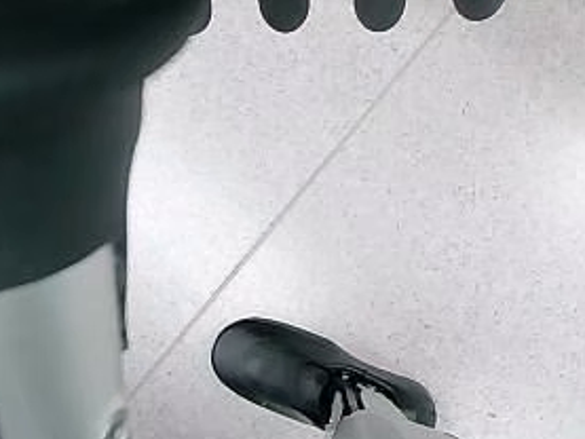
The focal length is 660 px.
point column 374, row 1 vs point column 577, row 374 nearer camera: point column 374, row 1
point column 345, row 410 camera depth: 52.1 cm
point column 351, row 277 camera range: 58.1 cm
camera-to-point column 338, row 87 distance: 60.1 cm
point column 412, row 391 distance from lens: 53.8 cm
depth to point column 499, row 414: 55.9 cm
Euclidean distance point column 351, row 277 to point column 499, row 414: 16.4 cm
